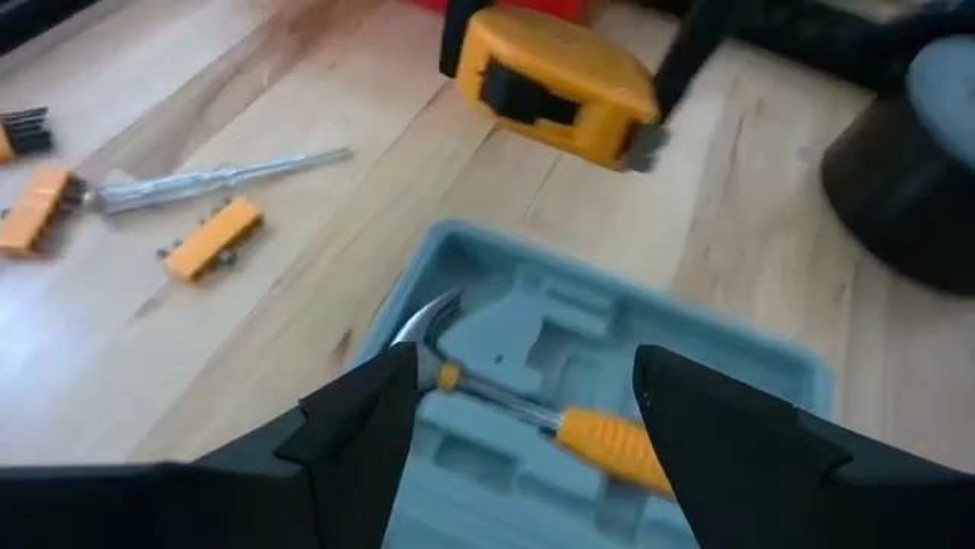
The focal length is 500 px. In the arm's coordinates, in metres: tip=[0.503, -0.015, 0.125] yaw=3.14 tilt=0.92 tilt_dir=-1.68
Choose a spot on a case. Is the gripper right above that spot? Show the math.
Case: at (500, 328)
Going straight down, the gripper lands at: (482, 468)
Gap right in the image ≈ 0.007 m
Gap up in the image ≈ 0.061 m
Image right, in the arm's axes = (cos(yaw), sin(yaw)) = (cos(3.14), sin(3.14)) = (-1.000, 0.002)
Image up, in the arm's axes = (-sin(yaw), cos(yaw)) = (-0.002, -1.000)
Move = gap right × image right + gap up × image up = 0.007 × (-1.000, 0.002) + 0.061 × (-0.002, -1.000) = (-0.007, -0.061) m
Goal = tip + move = (0.503, -0.015) + (-0.007, -0.061) = (0.496, -0.076) m
Length of the move = √((-0.007)² + (-0.061)²) = 0.061 m
Lined up (within 0.02 m)? 0.061 ≥ 0.02, so no
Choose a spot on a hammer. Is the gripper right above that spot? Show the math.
Hammer: at (518, 404)
Going straight down, the gripper lands at: (482, 468)
Gap right in the image ≈ 0.014 m
Gap up in the image ≈ 0.025 m
Image right, in the arm's axes = (cos(yaw), sin(yaw)) = (cos(3.14), sin(3.14)) = (-1.000, 0.002)
Image up, in the arm's axes = (-sin(yaw), cos(yaw)) = (-0.002, -1.000)
Move = gap right × image right + gap up × image up = 0.014 × (-1.000, 0.002) + 0.025 × (-0.002, -1.000) = (-0.014, -0.025) m
Goal = tip + move = (0.503, -0.015) + (-0.014, -0.025) = (0.489, -0.040) m
Length of the move = √((-0.014)² + (-0.025)²) = 0.029 m
Lined up (within 0.02 m)? 0.029 ≥ 0.02, so no
